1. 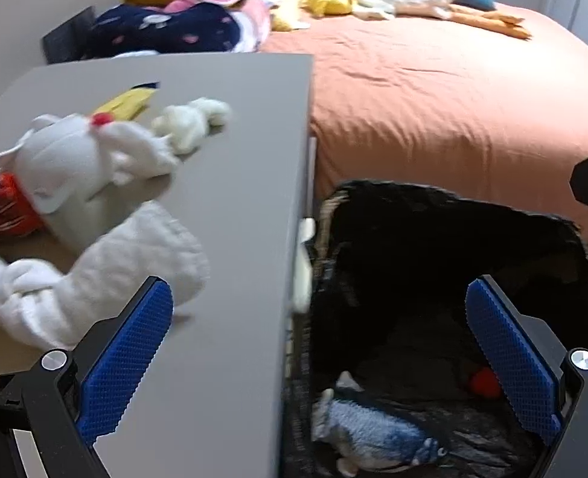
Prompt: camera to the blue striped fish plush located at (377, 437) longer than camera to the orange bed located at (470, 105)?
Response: no

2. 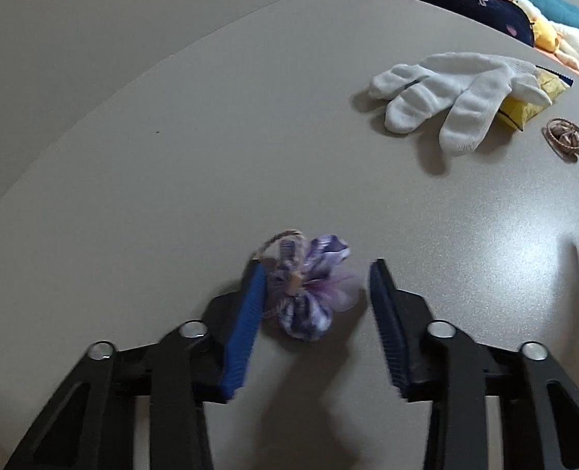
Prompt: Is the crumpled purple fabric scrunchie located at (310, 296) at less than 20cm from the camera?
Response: yes

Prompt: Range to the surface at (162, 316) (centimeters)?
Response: 12.5cm

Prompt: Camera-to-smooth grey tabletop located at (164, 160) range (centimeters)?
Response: 17.0cm

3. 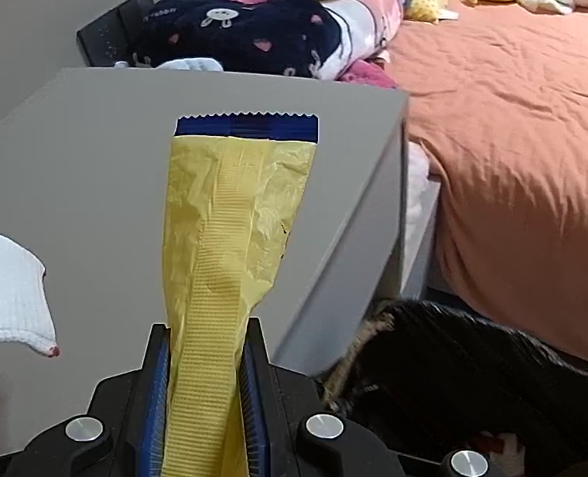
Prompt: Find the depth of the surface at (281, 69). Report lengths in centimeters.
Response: 57.9cm

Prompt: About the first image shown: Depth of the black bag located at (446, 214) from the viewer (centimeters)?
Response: 39.0cm

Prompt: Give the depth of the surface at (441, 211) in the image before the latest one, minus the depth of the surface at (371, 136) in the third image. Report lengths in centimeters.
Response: -24.1cm

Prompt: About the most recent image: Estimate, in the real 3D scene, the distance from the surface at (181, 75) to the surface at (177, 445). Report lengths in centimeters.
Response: 50.0cm

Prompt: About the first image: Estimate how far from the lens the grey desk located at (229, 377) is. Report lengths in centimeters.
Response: 20.3cm

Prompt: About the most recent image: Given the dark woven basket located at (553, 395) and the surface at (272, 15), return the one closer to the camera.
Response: the dark woven basket located at (553, 395)

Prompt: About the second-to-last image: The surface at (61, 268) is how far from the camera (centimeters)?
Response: 13.5cm

